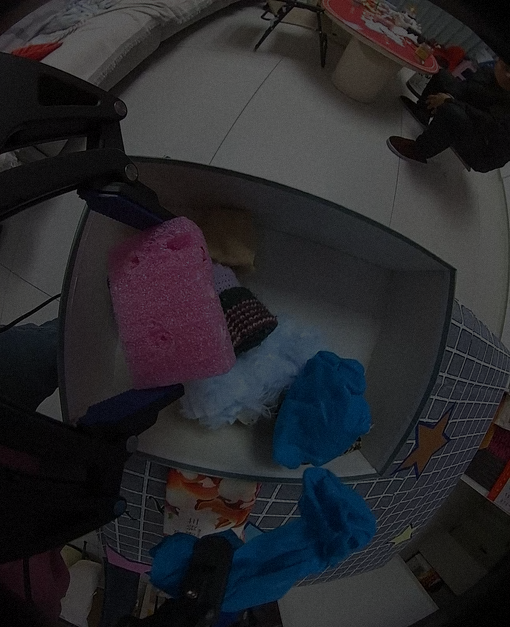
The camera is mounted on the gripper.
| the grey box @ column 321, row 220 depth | 15.9 cm |
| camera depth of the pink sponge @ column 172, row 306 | 9.5 cm |
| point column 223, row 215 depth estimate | 18.2 cm |
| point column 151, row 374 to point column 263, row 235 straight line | 17.2 cm |
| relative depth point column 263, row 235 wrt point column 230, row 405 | 6.5 cm |
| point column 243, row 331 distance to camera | 14.1 cm |
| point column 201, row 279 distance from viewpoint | 9.6 cm |
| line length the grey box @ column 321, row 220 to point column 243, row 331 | 9.7 cm |
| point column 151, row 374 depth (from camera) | 9.5 cm |
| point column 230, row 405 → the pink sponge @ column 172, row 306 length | 9.7 cm |
